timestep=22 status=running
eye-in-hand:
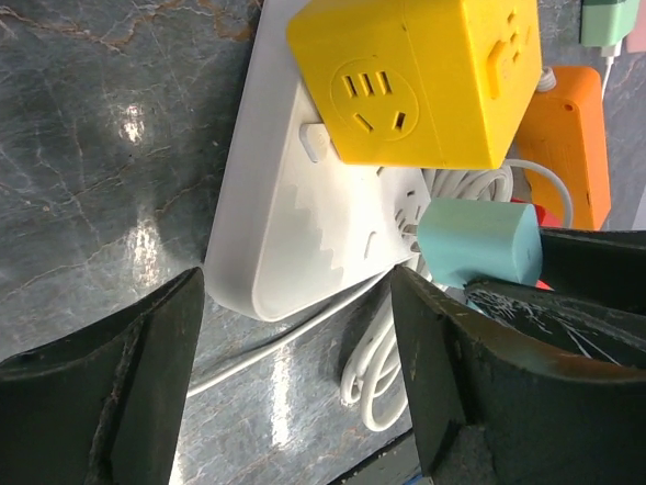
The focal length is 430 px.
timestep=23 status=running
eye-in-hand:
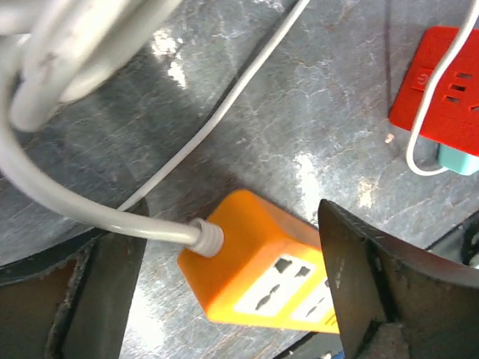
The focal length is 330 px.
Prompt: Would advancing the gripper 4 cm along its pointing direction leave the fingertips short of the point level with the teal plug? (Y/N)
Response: Y

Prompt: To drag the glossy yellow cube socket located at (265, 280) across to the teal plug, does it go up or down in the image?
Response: up

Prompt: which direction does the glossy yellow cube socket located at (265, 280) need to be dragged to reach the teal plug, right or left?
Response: right

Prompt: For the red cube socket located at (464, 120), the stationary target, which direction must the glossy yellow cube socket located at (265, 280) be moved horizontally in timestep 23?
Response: right

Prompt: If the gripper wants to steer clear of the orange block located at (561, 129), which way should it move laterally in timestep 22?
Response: left

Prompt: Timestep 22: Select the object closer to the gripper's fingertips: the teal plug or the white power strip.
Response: the white power strip

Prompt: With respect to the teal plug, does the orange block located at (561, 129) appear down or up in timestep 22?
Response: up

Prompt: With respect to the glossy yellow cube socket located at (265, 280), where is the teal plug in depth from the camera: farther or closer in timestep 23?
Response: farther

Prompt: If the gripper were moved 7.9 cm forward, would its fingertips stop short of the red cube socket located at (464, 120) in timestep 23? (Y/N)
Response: N

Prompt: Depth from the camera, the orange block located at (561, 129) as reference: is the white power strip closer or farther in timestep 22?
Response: closer

